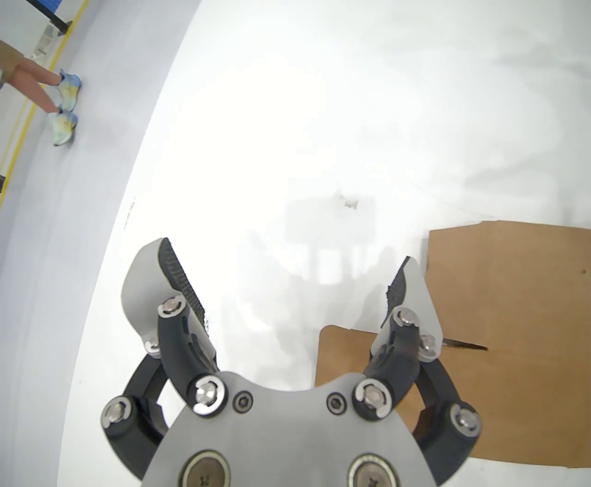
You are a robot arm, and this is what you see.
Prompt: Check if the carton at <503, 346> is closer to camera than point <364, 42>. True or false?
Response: true

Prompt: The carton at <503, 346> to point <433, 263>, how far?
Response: A string stretched from the carton at <503, 346> to point <433, 263> would measure 2.4 inches.

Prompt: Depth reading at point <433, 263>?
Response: Point <433, 263> is at a depth of 5.7 inches.

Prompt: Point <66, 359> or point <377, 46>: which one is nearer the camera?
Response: From the camera's viewpoint, the closer of point <66, 359> and point <377, 46> is point <377, 46>.

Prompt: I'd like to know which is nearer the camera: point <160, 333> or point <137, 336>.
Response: Out of point <160, 333> and point <137, 336>, closest to the camera is point <160, 333>.

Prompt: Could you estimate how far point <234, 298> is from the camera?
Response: Point <234, 298> sits 7.3 inches from the camera.

